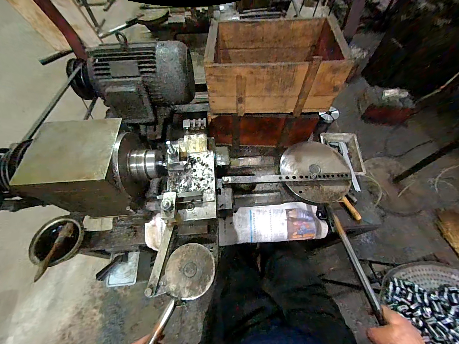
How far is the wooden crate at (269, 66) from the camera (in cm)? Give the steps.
Opposite edges: (205, 71), (353, 64)
True size across the line of sight ≈ 44.4 cm
Size in the image = √((353 - 205)² + (71 - 64)²) = 148 px
Focal length ≈ 190 px
Depth = focal length · true size / size in the image = 190 · 44.4 / 148 = 57.0 cm
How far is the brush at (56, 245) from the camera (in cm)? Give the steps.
Opposite edges: (73, 223), (33, 280)
True size across the line of sight ≈ 18.9 cm
Size in the image = √((73 - 33)² + (280 - 223)²) = 70 px
Depth = focal length · true size / size in the image = 190 · 18.9 / 70 = 51.3 cm
